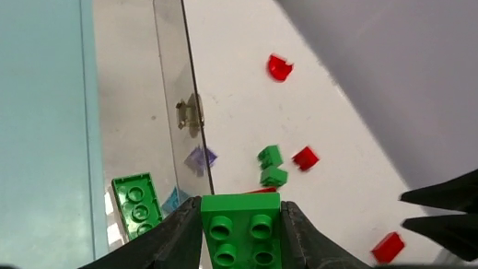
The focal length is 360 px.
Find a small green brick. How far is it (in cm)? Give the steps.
Position in the image: (274, 177)
Opposite edges: (261, 176), (286, 176)
Size in pixels = 286 - 261 = 25 px
Actual size: about 4.0 cm
Depth = focal length * actual size / size in pixels = 360 * 4.0 / 25 = 57.6 cm
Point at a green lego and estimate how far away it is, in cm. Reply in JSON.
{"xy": [239, 223], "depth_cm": 13.9}
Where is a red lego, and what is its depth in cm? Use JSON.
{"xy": [389, 247], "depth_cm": 62.6}
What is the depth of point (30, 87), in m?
0.230
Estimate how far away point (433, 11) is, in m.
0.615
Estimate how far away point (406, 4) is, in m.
0.639
